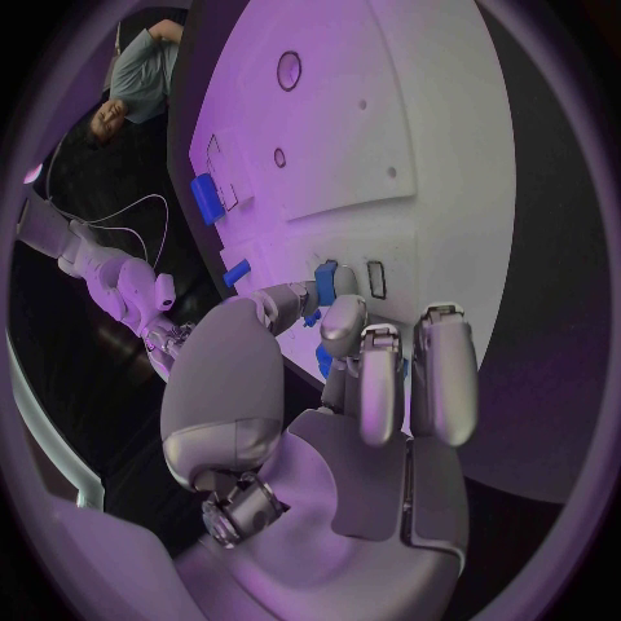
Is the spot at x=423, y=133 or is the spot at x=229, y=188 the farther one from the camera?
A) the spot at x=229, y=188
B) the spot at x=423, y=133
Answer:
A)
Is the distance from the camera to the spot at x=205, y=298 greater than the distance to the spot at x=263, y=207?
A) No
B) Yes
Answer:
B)
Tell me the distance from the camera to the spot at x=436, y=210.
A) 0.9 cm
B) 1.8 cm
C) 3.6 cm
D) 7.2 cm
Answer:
D)
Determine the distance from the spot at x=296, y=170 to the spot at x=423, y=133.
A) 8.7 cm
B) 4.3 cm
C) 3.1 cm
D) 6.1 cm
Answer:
A)
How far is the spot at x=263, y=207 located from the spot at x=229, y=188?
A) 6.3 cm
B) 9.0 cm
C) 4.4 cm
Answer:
C)
